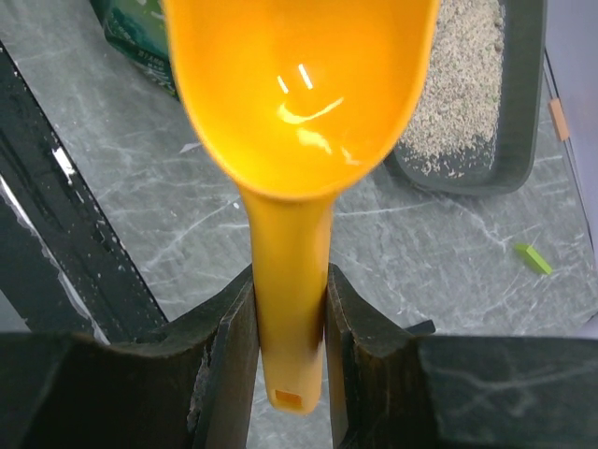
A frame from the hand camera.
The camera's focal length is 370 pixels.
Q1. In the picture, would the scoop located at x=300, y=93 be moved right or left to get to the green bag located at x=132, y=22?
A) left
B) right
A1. A

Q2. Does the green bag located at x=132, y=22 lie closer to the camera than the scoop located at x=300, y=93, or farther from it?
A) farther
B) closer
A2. A

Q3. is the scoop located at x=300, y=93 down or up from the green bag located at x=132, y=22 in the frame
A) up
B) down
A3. B

